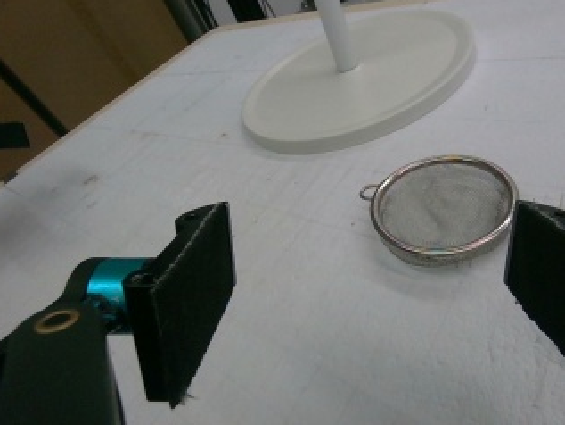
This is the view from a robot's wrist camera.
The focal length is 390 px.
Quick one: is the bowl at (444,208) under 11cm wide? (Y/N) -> Y.
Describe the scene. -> A robot gripper with black fingers is over a white work surface. A small round metal strainer rests near the right finger, and behind it is a round off-white base with a pole rising from it. The background past the table edge is dark, with a brown area on the left.
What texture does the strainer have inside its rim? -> Fine metal mesh
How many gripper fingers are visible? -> There are two gripper fingers visible.
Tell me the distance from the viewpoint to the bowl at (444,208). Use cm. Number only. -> 20.1
